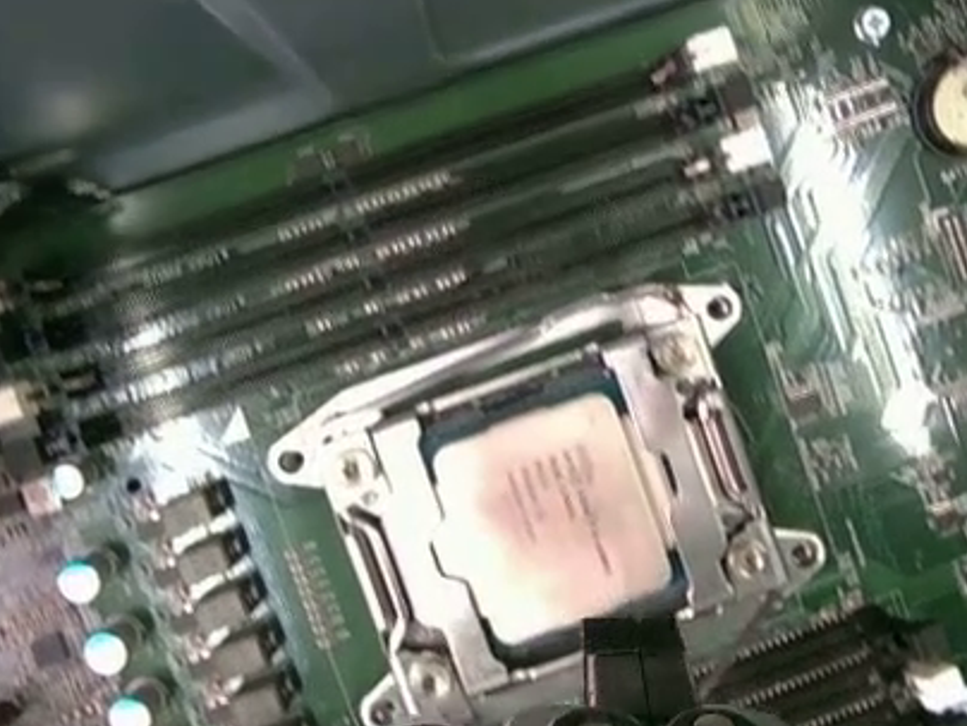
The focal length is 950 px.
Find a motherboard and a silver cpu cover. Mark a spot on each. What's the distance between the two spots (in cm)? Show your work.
Motherboard: pixel (745, 315), depth ≈ 20.3 cm
Silver cpu cover: pixel (539, 478), depth ≈ 19.0 cm
Difference in the image plane ≈ 5.4 cm
Depth difference = 20.3 - 19.0 = 1.3 cm
Total distance = √(difference in the image plane² + depth difference²) = √(5.4² + 1.3²) = 5.6 cm
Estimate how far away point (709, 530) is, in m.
0.19
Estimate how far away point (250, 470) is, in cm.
19.4
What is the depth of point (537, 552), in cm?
19.1
